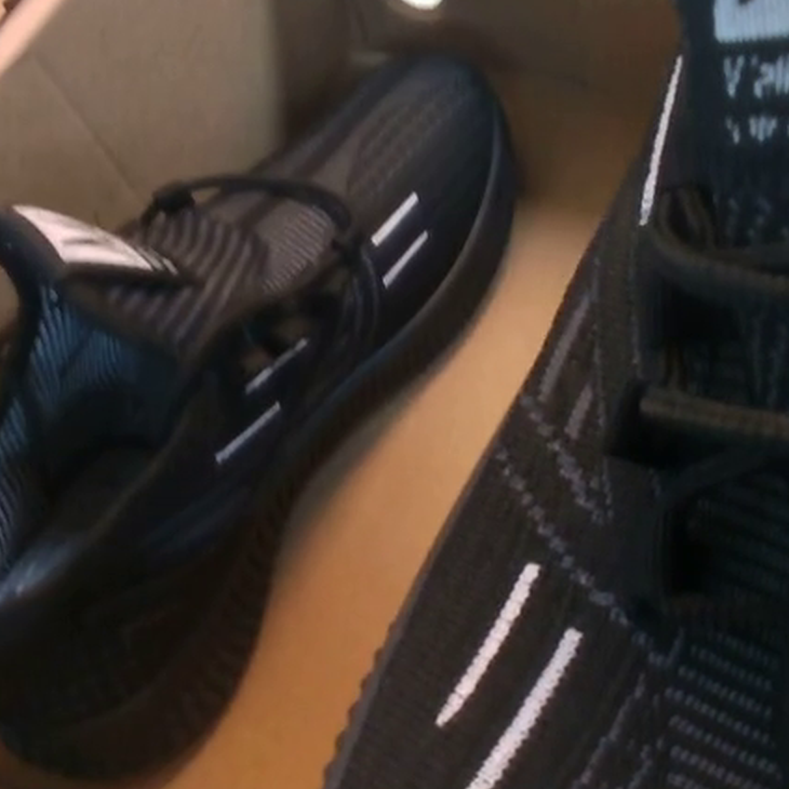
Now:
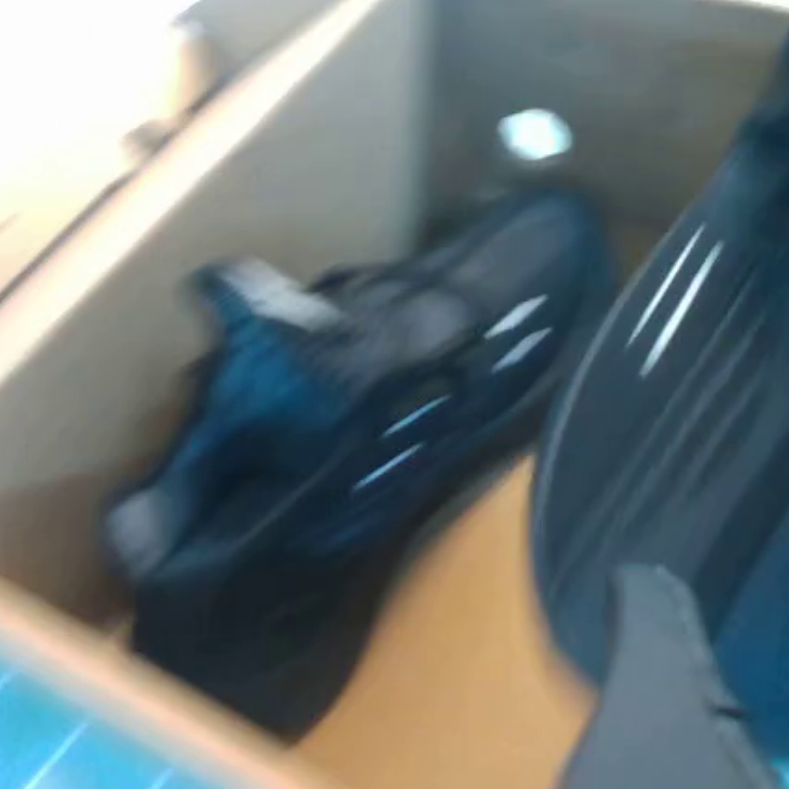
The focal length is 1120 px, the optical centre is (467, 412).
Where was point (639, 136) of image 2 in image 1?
out of view
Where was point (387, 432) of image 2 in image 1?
[248, 388]
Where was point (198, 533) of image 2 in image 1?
[35, 539]
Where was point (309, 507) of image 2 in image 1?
[155, 500]
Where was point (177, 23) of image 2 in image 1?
out of view
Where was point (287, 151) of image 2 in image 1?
[82, 46]
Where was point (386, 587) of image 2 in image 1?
[281, 561]
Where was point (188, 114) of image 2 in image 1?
[5, 11]
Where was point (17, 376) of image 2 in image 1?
out of view
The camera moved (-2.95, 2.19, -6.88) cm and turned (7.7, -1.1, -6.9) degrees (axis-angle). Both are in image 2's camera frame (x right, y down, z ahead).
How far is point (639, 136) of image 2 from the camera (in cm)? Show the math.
In image 1: out of view, so can't triangulate
Depth ≈ 47.8 cm
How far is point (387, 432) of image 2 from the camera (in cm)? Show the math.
In image 1: (248, 388)
Lens distortion: small
With the camera's turn undone = (248, 388) rotated by (-7.7, 1.1, 6.9) degrees = (265, 514)
Disparity in x = 265 - 387 = -122 px
Pixels from centre = 265 - 467 = -202 px
Depth = (focal length × move right - pixels from centre × move ahead) / disparity = (1120 × (-2.95) - (-202) × (-6.88)) / (-122) = (-3304 - 1389.76) / (-122) = -4693.76 / (-122) = 38.5 cm
